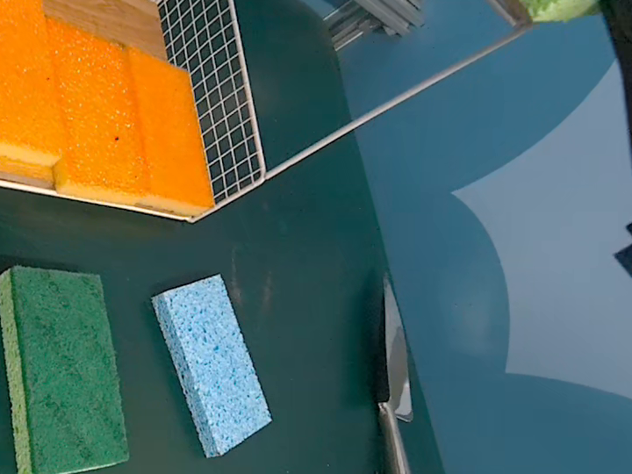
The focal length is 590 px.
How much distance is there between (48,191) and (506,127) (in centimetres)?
58.2

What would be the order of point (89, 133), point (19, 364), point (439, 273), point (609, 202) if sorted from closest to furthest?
point (19, 364) → point (89, 133) → point (609, 202) → point (439, 273)

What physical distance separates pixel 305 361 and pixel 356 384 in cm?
9.2

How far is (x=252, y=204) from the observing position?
574 millimetres

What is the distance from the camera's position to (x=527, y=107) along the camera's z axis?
800 millimetres

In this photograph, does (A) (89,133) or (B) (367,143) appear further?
(B) (367,143)

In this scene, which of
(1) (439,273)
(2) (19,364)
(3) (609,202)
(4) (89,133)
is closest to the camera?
(2) (19,364)

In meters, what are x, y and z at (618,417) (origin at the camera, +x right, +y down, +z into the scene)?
(0.288, 0.178, 0.740)

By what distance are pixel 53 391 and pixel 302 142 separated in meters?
0.451

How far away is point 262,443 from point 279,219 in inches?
8.37

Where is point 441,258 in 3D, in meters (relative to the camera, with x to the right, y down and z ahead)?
(0.135, 0.028, 0.816)

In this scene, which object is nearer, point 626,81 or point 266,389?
point 626,81

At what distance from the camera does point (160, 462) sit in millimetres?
381

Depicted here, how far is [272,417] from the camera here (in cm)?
50.4

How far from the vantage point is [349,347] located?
2.138 ft

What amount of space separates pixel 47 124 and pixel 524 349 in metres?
0.607

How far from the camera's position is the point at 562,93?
789 mm

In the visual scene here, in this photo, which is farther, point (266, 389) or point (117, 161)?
point (266, 389)

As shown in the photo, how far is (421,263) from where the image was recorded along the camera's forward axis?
2.704 feet

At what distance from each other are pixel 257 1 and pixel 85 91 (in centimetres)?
37.2

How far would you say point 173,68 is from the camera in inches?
18.33

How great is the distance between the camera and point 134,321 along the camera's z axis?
39.9 centimetres

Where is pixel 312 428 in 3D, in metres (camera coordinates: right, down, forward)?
(-0.006, 0.161, 0.549)
